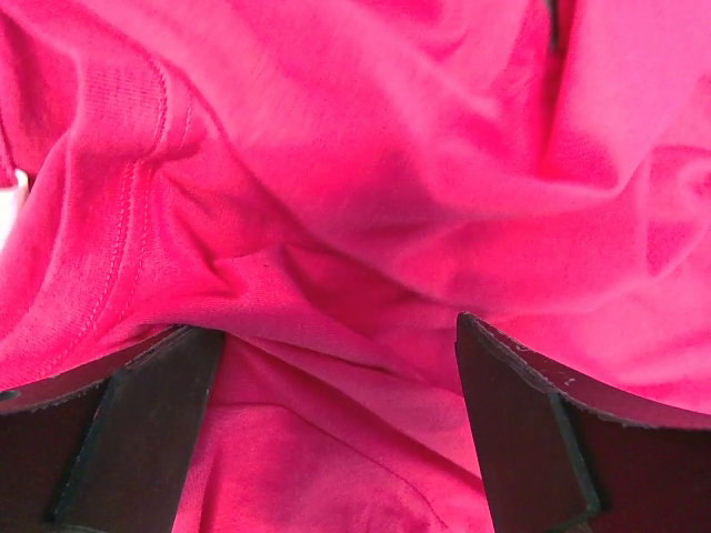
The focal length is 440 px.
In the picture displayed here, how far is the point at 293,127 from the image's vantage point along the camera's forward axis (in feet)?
0.38

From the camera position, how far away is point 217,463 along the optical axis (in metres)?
0.14

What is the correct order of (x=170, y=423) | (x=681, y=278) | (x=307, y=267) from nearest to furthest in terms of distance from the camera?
(x=170, y=423)
(x=307, y=267)
(x=681, y=278)

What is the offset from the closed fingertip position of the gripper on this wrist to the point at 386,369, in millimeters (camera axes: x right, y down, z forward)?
(17, 17, 0)

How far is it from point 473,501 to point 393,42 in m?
0.17

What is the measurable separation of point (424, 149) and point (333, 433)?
0.323 feet

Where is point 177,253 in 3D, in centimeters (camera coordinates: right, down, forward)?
(-5.5, -0.5, 13.6)

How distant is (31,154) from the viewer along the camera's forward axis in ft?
0.39

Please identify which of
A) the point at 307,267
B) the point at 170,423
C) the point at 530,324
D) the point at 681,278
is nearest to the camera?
the point at 170,423

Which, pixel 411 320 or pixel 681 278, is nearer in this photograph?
pixel 411 320

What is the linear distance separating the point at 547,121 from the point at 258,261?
10.9cm

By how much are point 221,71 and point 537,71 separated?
109mm

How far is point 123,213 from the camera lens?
13.1cm

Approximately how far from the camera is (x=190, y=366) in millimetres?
123

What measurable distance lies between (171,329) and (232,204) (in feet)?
0.13

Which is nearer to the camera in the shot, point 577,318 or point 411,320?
point 411,320

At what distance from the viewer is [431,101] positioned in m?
0.12

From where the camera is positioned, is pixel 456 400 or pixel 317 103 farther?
pixel 456 400

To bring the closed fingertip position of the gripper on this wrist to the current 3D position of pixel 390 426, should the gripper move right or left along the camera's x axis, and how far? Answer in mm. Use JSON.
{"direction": "right", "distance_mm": 19}

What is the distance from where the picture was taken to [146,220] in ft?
0.44

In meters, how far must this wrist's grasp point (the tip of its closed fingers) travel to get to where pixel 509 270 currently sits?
0.06

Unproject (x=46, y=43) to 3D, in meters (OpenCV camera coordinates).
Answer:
(-0.075, -0.055, 0.105)

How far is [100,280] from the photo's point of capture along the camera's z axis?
5.15 inches

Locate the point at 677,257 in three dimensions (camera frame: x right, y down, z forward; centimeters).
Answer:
(12.2, -0.5, 16.2)

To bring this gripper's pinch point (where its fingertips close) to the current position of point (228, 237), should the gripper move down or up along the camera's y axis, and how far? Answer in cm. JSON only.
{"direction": "up", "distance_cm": 2.8}

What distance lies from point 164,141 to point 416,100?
6.8 centimetres

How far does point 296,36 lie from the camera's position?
0.355 feet
